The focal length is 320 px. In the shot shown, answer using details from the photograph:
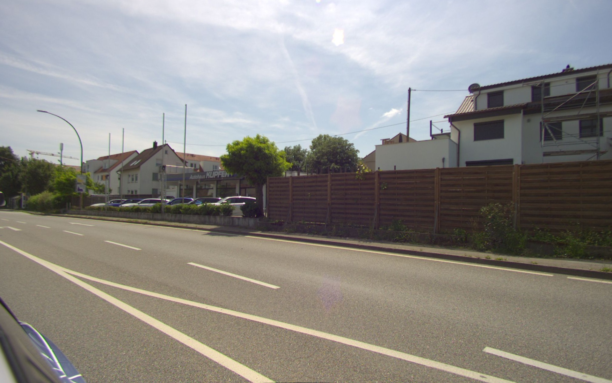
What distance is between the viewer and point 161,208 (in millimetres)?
20653

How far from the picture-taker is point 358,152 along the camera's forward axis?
179 feet

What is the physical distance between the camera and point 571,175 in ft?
23.5

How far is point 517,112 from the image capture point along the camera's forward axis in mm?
19287

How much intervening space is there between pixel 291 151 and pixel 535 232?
54.0 m

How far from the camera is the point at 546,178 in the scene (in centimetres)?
753

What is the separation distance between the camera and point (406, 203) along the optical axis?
31.5ft

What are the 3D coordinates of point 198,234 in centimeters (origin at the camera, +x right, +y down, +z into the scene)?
(-423, 178, 1311)

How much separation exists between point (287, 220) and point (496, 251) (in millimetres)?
7147

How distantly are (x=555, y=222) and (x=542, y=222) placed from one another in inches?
9.2

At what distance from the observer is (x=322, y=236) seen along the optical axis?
10.7 m

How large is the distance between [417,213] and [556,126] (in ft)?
57.2

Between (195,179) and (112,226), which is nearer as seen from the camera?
(112,226)

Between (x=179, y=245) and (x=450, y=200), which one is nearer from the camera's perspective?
(x=450, y=200)

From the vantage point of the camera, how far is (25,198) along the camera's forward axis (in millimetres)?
59153

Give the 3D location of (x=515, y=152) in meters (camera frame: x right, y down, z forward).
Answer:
(13.33, -2.30, 19.74)

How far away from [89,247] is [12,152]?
304ft

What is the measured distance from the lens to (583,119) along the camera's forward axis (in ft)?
63.9

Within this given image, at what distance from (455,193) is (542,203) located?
1912mm

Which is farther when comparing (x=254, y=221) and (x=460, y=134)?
(x=460, y=134)

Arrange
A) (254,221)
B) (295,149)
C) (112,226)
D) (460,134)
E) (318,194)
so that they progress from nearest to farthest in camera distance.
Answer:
(318,194), (254,221), (112,226), (460,134), (295,149)

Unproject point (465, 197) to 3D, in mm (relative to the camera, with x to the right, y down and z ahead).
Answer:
(4424, 175, 8577)

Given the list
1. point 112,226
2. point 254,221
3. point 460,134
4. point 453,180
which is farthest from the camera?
point 460,134
